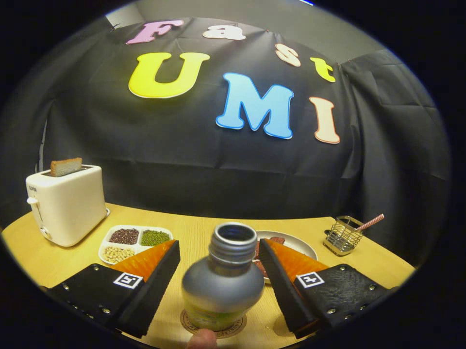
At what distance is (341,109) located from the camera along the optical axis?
2.416 feet

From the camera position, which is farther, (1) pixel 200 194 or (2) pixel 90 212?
(1) pixel 200 194

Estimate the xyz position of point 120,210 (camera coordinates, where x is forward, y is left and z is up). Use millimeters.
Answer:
(389, 343, -125)

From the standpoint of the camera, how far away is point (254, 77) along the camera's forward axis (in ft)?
1.840

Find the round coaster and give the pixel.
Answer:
(233, 330)

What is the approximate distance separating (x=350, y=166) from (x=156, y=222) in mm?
1009

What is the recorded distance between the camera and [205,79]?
0.503m

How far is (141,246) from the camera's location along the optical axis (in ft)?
0.747

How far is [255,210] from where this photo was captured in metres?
0.623

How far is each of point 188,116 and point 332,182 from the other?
773 millimetres

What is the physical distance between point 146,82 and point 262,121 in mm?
487

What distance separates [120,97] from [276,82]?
2.145 feet

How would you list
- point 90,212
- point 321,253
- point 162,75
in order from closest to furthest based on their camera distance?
point 90,212 → point 321,253 → point 162,75

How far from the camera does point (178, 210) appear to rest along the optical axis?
53.7 cm

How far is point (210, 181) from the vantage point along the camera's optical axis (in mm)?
556

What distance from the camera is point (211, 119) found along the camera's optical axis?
1.737ft

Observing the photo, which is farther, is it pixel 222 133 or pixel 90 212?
pixel 222 133

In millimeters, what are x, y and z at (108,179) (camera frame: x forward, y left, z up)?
(446, 446, -16)
